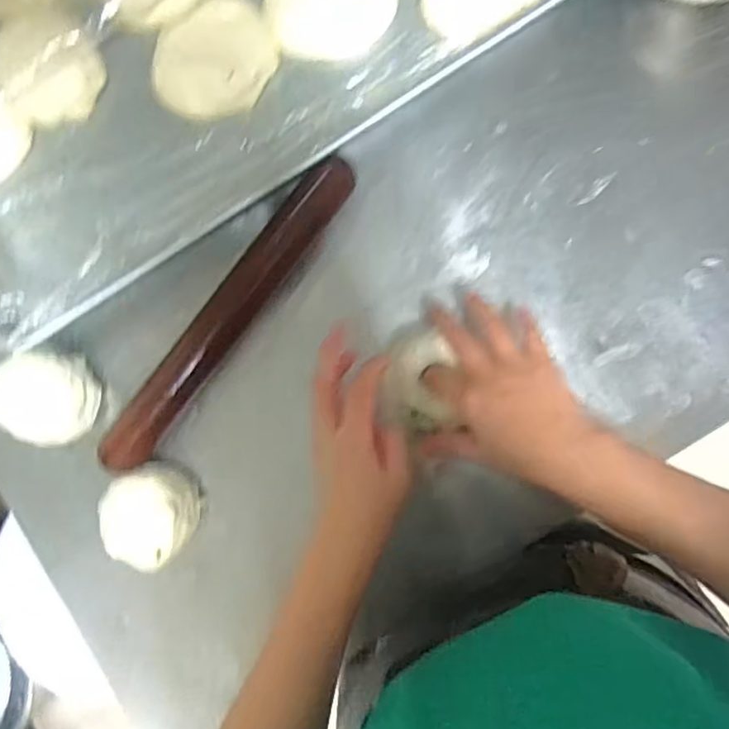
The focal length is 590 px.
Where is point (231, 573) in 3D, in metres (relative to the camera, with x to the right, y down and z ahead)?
(-0.120, 0.189, 0.540)

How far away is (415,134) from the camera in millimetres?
517

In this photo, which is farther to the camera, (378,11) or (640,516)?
(378,11)

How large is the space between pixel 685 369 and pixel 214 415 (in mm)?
411

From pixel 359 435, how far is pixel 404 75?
326 millimetres

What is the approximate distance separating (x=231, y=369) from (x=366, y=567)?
0.21 metres

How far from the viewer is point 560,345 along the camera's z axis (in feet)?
1.69

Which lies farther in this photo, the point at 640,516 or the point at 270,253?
the point at 270,253

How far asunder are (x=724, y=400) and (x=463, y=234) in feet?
0.88

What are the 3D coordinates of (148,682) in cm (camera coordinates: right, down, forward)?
(-18.6, 27.4, 51.7)

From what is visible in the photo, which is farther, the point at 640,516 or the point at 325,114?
the point at 325,114

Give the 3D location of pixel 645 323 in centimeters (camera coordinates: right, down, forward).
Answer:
(24.5, -3.6, 51.1)

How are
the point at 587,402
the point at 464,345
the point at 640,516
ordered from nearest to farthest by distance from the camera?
1. the point at 640,516
2. the point at 464,345
3. the point at 587,402

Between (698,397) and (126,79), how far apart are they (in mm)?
582

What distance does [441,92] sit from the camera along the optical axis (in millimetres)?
512

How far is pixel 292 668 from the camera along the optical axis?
36.9 cm

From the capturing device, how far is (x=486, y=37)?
0.51 meters

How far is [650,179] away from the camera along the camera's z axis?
20.70 inches

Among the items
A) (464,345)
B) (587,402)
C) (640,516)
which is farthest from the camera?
(587,402)

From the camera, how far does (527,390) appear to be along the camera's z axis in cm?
41.5

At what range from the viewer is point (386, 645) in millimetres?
512

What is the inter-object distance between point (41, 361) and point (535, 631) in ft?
1.38

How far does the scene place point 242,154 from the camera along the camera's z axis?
523 mm
